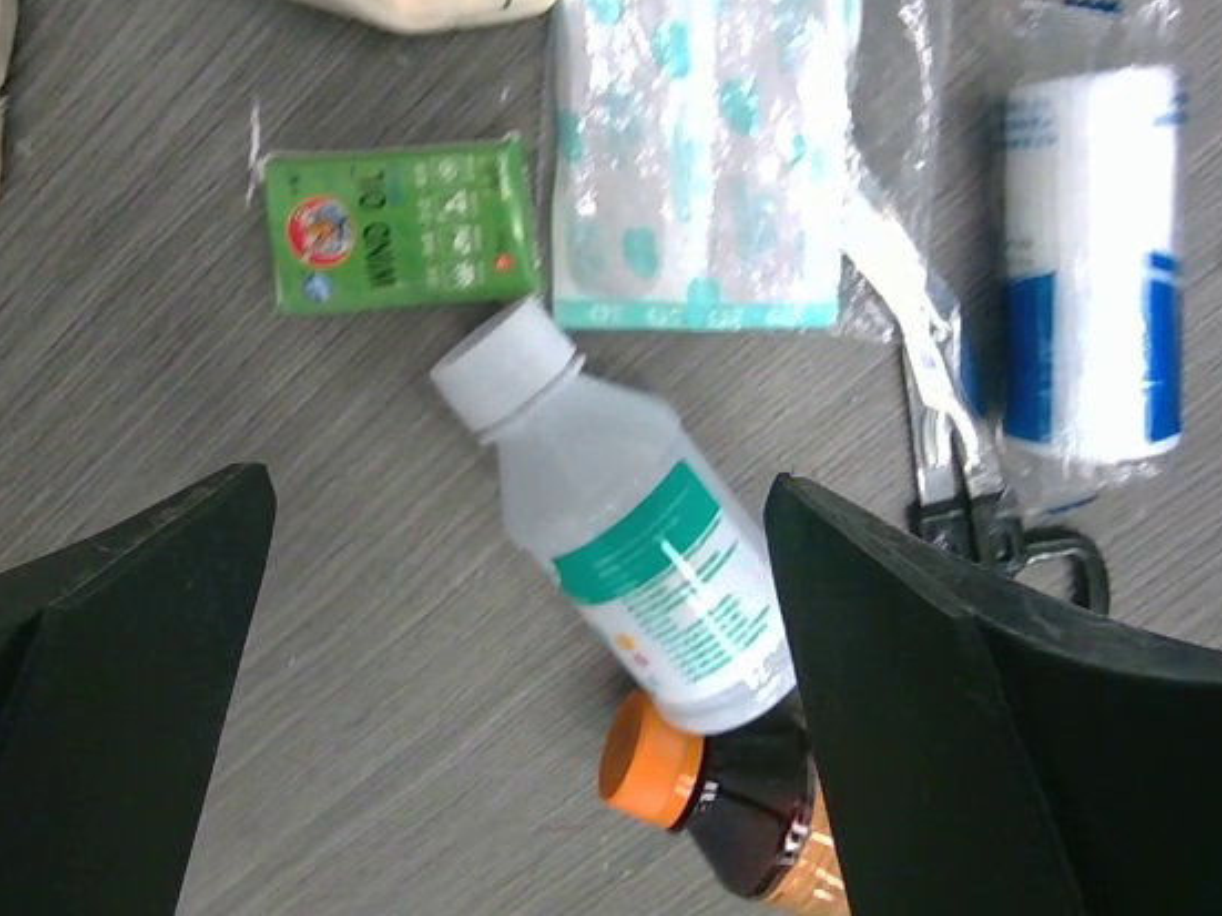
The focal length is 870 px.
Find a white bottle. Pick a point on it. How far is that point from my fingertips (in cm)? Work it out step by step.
Where the fingertips would meet: pixel (515, 486), depth ≈ 14.9 cm
White bottle: pixel (619, 506), depth ≈ 17.5 cm
Forward = object depth − fingertip depth = 17.5 − 14.9 = 2.6 cm
Right of the fingertips ≈ 2.1 cm
Down from the fingertips ≈ 0.7 cm
Straight-line distance = √(forward² + right² + down²) = √(2.6² + 2.1² + 0.7²) = 3.4 cm
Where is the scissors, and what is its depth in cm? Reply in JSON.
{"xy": [963, 515], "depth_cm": 21.4}
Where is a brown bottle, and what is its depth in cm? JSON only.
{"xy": [741, 792], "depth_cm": 20.1}
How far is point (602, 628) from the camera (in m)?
0.19
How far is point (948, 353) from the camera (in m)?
0.20
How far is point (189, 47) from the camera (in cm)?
20.0
